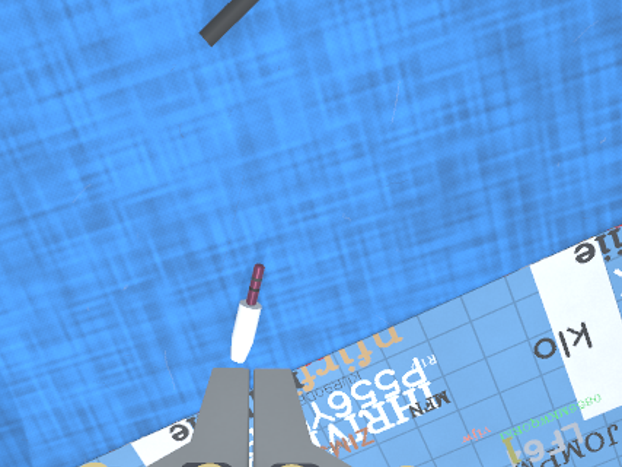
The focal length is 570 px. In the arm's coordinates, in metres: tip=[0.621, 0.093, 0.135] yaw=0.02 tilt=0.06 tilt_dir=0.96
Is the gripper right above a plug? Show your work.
Plug: at (246, 317)
Going straight down, the gripper lands at: (242, 259)
Error right in the image ≈ 0.002 m
Error up in the image ≈ -0.017 m
Image right, in the arm's axes = (cos(yaw), sin(yaw)) = (cos(0.02), sin(0.02)) = (1.000, 0.020)
Image up, in the arm's axes = (-sin(yaw), cos(yaw)) = (-0.020, 1.000)
Move = error right · image right + error up · image up = 0.002 · (1.000, 0.020) + (-0.017) · (-0.020, 1.000) = (0.002, -0.017) m
Target = tip + move = (0.621, 0.093) + (0.002, -0.017) = (0.623, 0.076) m
Length of the move = √(0.002² + (-0.017)²) = 0.017 m
Lined up (within 0.02 m)? 0.017 < 0.02, so yes
